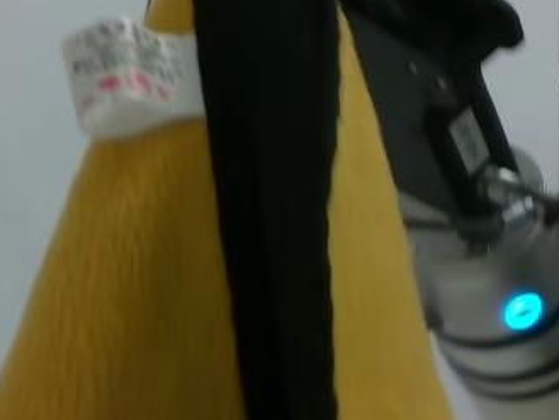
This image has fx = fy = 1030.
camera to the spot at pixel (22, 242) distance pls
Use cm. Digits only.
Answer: 79.6
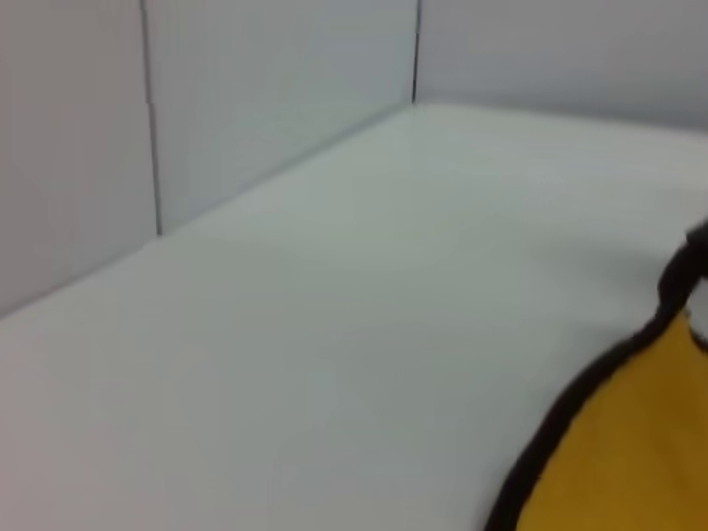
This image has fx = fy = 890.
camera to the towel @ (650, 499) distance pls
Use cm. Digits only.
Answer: 34.8
